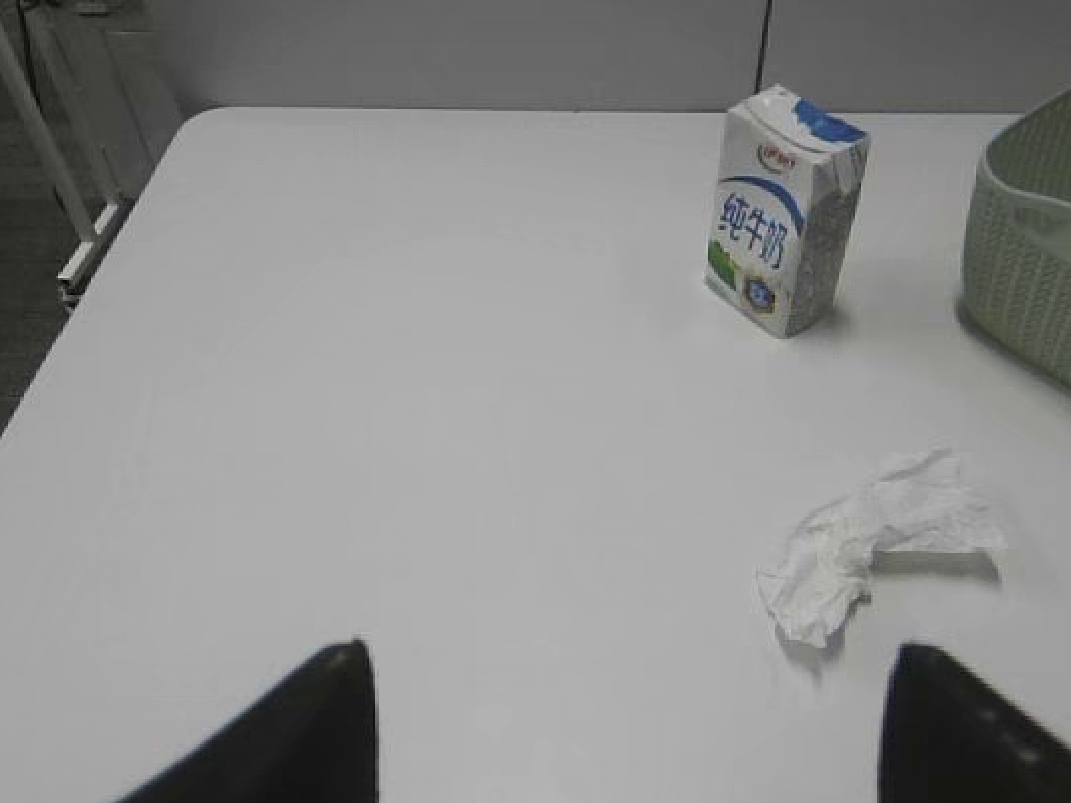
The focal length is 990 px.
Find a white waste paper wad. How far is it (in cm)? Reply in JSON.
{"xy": [920, 505], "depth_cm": 43.1}
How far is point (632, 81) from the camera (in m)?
0.70
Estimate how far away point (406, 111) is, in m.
0.69
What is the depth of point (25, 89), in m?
1.08
